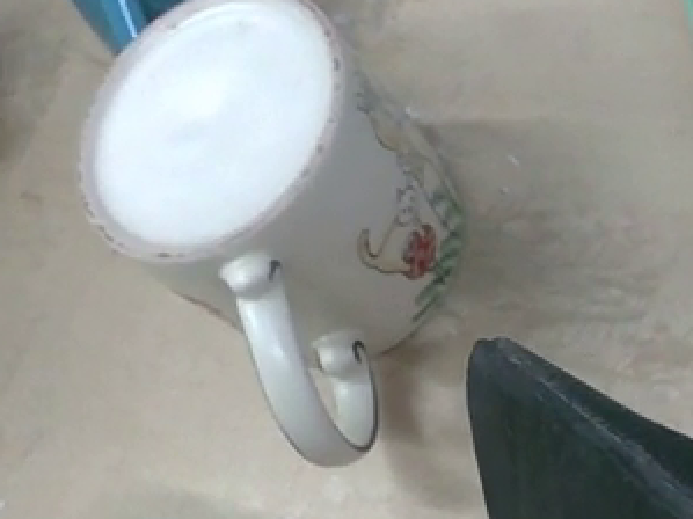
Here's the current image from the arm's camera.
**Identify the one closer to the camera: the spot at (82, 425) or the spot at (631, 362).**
The spot at (631, 362).

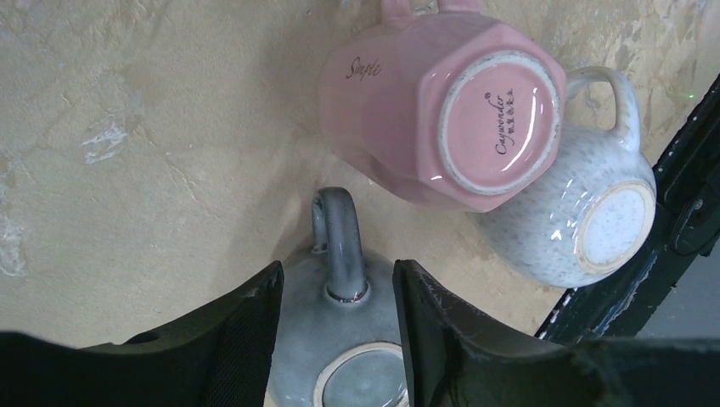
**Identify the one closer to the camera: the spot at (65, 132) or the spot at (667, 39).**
The spot at (65, 132).

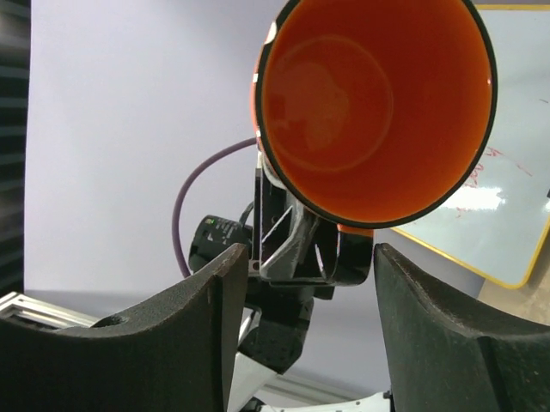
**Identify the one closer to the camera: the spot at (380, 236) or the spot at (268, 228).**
The spot at (268, 228).

